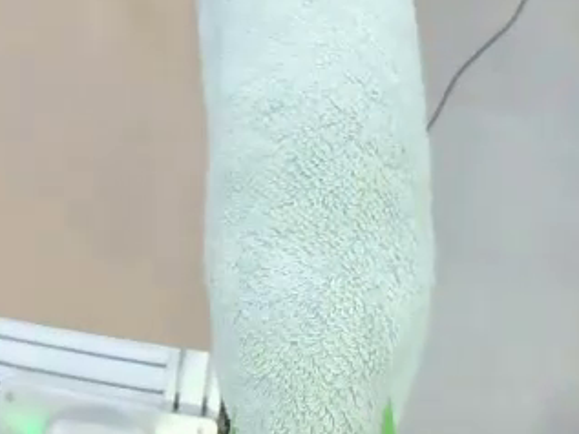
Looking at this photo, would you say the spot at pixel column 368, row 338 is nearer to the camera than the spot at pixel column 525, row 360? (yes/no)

Yes

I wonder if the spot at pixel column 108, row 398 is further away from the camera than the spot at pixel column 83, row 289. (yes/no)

Yes

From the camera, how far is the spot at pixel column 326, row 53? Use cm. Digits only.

14.8

